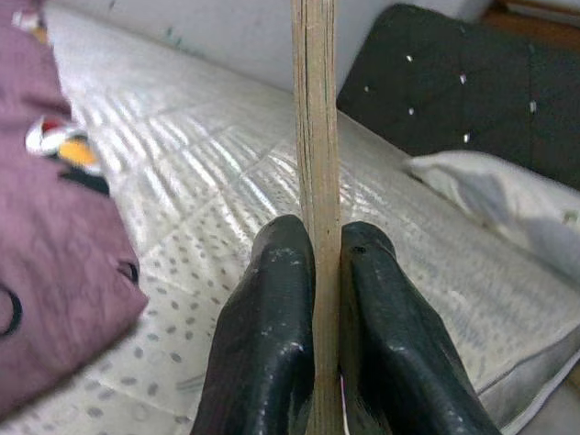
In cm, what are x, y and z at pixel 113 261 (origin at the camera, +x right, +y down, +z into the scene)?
(-12.1, 3.0, 25.5)

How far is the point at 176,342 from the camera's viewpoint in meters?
0.258

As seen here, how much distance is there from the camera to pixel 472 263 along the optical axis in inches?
26.18

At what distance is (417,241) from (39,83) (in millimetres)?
599

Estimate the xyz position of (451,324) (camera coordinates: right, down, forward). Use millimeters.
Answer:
(197, 130, 454)

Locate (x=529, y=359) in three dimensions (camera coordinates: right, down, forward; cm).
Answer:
(30.4, 18.1, 47.3)

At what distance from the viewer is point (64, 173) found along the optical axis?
327 millimetres

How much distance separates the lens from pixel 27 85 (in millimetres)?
443

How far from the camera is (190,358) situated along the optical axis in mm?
252

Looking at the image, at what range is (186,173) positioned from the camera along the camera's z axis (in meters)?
0.497

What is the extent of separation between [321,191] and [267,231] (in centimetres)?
1.6

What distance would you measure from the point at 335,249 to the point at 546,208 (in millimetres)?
1052

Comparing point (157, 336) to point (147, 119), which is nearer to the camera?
point (157, 336)

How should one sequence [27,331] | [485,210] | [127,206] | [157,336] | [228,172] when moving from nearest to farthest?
[27,331]
[157,336]
[127,206]
[228,172]
[485,210]

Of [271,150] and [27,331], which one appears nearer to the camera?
[27,331]

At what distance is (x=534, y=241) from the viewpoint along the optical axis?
3.072 ft

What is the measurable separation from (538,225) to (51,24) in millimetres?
1232

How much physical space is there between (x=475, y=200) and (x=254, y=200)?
2.542ft

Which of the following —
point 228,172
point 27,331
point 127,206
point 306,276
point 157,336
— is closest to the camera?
point 306,276

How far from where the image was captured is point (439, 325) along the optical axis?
65 mm

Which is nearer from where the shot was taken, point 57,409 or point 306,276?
point 306,276

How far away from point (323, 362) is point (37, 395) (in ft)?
0.591

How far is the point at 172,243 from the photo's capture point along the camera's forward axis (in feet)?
1.157
